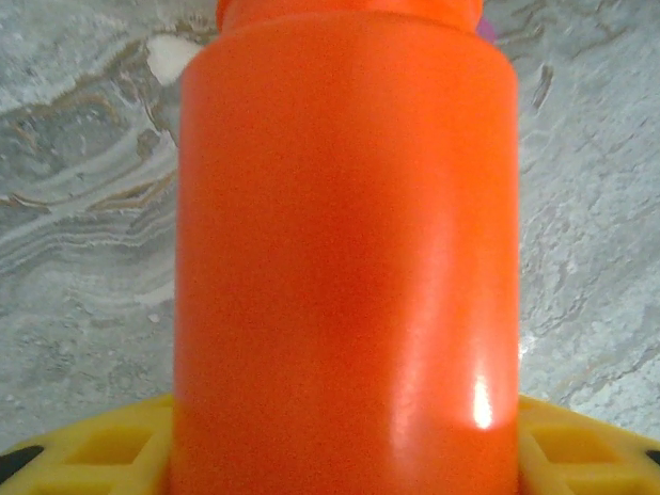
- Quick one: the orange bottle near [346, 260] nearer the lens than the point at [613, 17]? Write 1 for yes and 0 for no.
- 1
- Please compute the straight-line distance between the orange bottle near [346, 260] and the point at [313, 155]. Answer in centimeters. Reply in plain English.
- As the crow flies, the orange bottle near [346, 260] to the point at [313, 155] is 1.4 centimeters.
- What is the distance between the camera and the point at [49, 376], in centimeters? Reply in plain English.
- The point at [49, 376] lies at roughly 11.6 centimeters from the camera.
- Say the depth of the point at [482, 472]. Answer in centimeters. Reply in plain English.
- The point at [482, 472] sits 5.6 centimeters from the camera.
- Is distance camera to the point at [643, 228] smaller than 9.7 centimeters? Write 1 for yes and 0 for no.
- 0
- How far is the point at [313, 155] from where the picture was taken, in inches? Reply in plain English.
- Relative to the camera, the point at [313, 155] sits at a depth of 2.1 inches.
